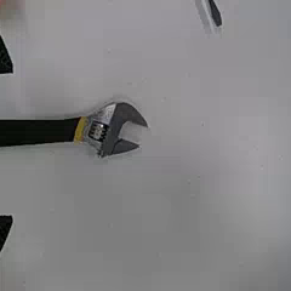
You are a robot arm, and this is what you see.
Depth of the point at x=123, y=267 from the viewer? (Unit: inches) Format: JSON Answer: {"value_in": 10.5}
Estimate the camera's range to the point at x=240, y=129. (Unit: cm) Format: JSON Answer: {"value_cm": 29.5}
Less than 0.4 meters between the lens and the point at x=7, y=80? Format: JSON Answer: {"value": true}
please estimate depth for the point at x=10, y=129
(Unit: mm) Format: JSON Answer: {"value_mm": 204}
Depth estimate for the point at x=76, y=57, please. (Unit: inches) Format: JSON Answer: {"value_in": 8.9}
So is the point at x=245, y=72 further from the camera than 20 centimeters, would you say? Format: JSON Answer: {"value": true}
